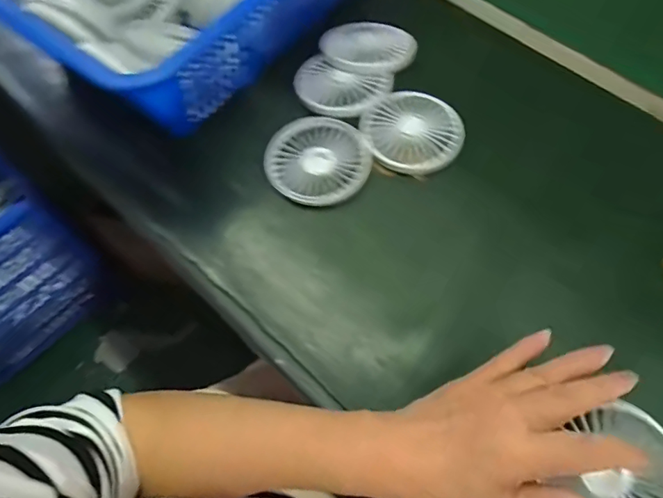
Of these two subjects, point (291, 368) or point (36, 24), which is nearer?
point (291, 368)

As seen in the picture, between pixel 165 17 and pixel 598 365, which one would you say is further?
pixel 165 17

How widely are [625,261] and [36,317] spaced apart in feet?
3.52

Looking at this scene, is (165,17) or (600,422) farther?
(165,17)

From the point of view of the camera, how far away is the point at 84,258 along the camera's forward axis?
100.2 centimetres

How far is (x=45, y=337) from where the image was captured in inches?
41.37

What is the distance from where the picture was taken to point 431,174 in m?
0.42

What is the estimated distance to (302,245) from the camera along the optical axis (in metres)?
0.40

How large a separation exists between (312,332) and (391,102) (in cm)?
22.8

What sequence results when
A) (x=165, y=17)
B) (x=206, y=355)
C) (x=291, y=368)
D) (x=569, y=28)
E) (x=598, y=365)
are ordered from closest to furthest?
(x=598, y=365) → (x=291, y=368) → (x=165, y=17) → (x=569, y=28) → (x=206, y=355)

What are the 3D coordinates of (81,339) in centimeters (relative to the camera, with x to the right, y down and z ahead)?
(-58.1, 21.1, 109.4)

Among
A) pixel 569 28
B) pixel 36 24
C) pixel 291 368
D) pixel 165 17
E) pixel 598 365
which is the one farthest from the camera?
pixel 569 28

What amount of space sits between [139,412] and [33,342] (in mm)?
894

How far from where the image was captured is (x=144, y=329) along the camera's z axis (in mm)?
1109

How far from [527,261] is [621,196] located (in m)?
0.09

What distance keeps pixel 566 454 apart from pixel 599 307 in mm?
164

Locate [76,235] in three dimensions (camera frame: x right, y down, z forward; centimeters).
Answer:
(-51.2, -2.7, 94.4)

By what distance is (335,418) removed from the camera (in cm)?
30.2

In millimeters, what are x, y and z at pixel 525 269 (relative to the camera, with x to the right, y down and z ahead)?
(164, 17, 398)

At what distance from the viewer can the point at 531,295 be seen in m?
0.40

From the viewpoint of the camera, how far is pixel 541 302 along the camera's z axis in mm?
394

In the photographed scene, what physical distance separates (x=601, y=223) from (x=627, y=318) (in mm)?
79

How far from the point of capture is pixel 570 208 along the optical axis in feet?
1.28
